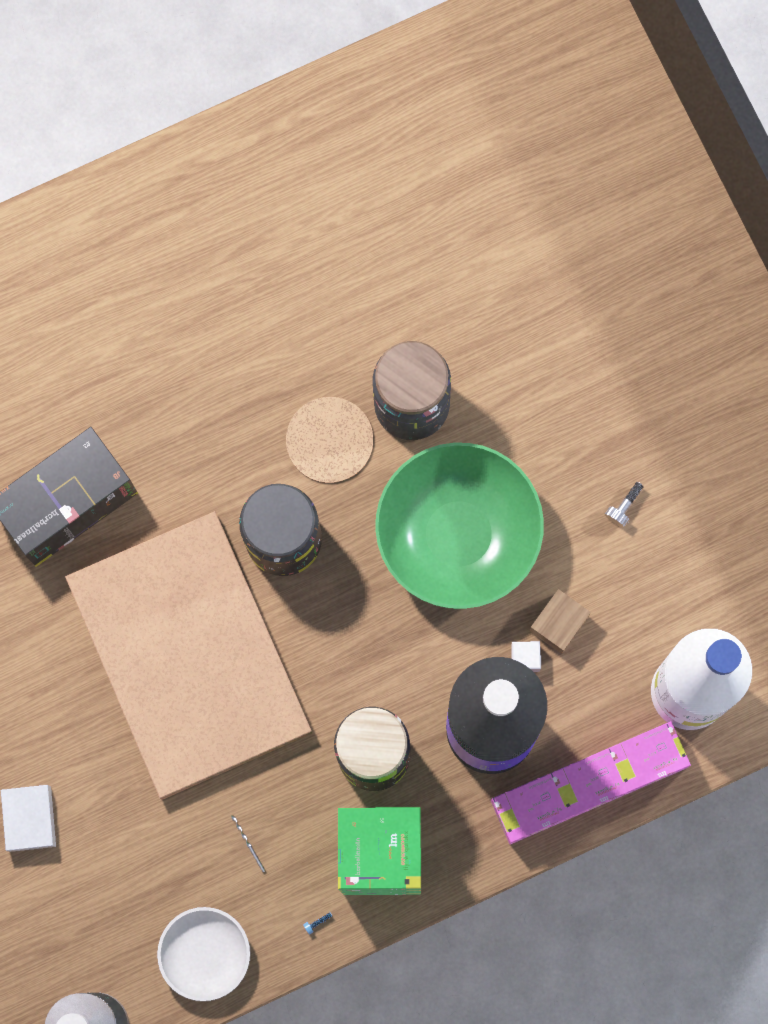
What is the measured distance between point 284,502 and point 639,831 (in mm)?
988

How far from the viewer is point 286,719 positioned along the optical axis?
2609mm

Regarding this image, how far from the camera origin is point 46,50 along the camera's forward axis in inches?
138.96

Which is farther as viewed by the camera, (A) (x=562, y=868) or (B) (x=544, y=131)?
(A) (x=562, y=868)

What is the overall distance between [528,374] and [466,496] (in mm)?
139

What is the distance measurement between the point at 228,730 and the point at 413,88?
2.232 feet

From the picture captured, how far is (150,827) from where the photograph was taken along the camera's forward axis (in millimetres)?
2616

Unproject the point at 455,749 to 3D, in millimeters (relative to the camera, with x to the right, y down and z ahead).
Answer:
(68, 226, 2557)

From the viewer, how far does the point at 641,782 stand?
258.0cm

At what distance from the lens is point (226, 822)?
2616 millimetres

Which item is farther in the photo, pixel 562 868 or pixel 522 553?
pixel 562 868

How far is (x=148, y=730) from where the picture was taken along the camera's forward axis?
260.9cm

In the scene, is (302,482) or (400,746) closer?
(400,746)

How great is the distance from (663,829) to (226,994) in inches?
36.65

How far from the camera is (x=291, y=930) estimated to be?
259.8 centimetres

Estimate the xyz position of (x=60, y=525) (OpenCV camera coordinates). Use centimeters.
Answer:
(-31.1, 1.3, 259.0)

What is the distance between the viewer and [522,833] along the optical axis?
257.3 centimetres
